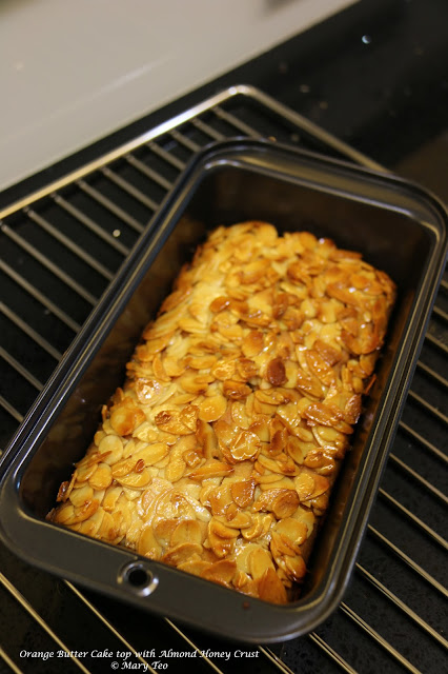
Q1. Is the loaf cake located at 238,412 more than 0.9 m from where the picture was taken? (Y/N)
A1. N

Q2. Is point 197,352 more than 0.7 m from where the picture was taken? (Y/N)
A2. N

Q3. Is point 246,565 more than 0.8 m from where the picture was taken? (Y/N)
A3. N

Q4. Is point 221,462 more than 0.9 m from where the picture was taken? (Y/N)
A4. N

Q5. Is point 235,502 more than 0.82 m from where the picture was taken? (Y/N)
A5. N

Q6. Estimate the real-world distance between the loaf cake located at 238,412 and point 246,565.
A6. Approx. 0.072 m

